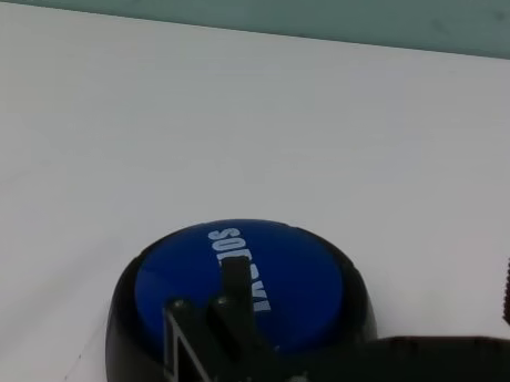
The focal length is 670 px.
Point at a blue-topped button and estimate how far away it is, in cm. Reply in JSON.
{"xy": [295, 276], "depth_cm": 19.9}
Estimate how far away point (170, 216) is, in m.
0.31
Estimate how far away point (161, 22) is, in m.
0.55
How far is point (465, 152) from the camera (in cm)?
34.4
